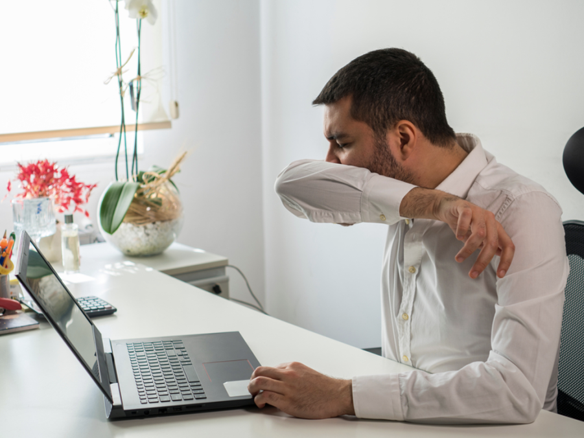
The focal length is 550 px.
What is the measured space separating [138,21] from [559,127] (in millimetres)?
1639

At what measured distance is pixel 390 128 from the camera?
109 cm

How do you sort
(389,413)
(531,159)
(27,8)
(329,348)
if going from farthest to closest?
1. (27,8)
2. (531,159)
3. (329,348)
4. (389,413)

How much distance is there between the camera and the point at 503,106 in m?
1.80

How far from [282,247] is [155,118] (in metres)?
0.96

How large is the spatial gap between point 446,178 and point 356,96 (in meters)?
0.24

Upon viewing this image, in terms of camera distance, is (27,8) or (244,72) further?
(244,72)

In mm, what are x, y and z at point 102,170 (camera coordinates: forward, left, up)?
(2470, 853, 217)

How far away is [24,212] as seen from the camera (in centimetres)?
171

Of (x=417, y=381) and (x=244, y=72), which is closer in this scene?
(x=417, y=381)

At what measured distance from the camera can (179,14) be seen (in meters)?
2.58

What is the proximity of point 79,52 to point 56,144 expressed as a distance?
41 centimetres

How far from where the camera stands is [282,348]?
3.71 feet

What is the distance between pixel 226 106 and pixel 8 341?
184 cm

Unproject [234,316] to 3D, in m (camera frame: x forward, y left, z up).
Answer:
(1.33, 0.14, -0.24)

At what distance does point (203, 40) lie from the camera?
2.68m

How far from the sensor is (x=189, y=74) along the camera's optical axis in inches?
105

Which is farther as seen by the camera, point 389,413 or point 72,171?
point 72,171

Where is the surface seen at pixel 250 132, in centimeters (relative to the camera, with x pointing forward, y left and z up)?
(291, 22, 46)

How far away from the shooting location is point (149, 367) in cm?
100

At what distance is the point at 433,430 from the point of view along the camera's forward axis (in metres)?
0.82

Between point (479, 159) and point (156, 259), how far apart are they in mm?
1236

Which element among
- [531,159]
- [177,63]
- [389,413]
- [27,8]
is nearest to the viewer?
[389,413]
